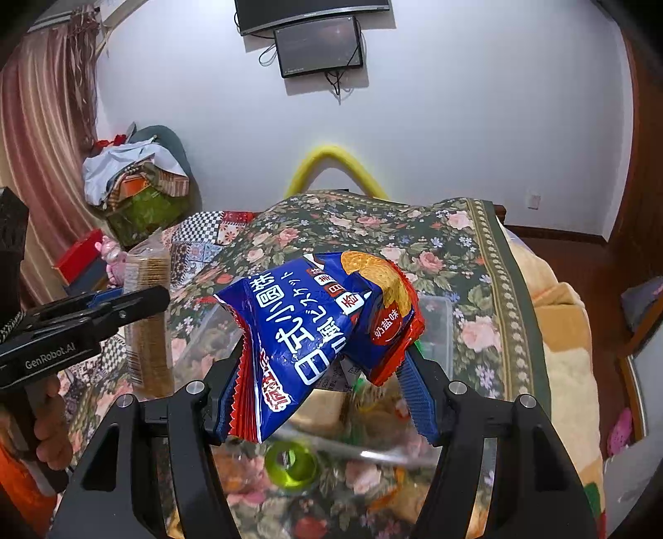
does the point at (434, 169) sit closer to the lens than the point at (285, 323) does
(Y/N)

N

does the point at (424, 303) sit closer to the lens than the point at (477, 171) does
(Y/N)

Y

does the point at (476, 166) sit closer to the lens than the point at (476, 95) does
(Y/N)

N

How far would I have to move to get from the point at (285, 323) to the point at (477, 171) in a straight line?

146.4 centimeters

